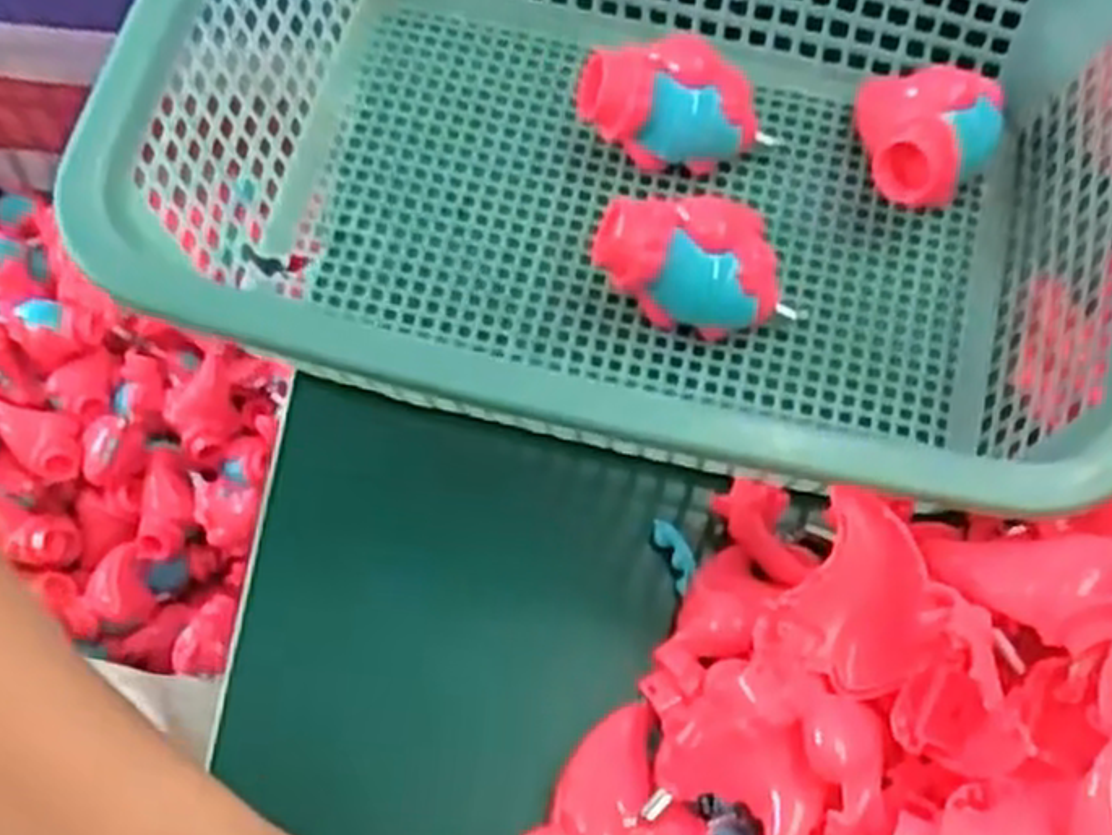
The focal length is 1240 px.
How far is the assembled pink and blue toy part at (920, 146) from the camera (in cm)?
48.0
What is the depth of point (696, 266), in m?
0.442
